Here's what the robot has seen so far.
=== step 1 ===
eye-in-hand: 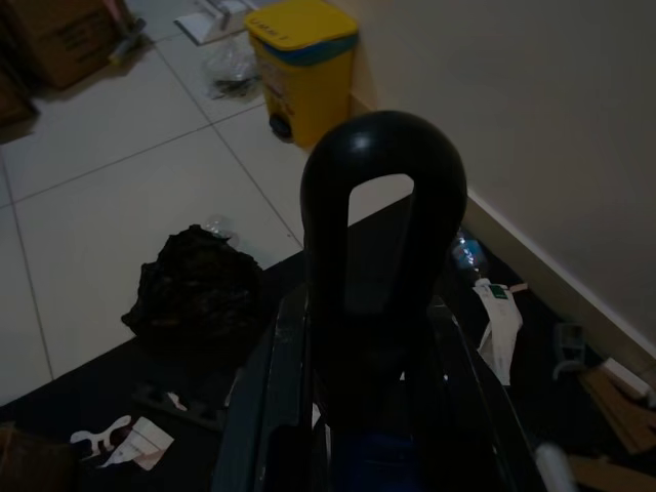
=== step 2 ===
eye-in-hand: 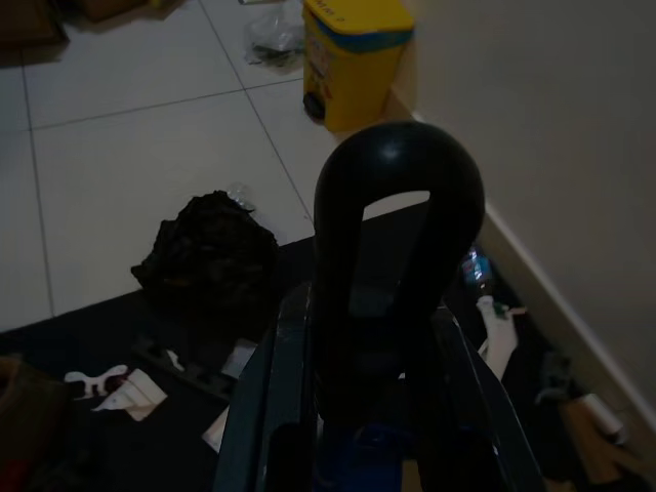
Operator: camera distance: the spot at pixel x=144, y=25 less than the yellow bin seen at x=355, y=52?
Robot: no
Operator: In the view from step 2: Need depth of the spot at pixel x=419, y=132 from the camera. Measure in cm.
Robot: about 6.6 centimetres
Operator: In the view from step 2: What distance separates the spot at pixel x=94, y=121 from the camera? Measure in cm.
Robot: about 93.6 centimetres
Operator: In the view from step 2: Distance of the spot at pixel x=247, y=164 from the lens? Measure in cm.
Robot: about 92.6 centimetres
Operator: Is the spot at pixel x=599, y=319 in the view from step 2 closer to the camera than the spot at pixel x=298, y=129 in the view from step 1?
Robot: yes
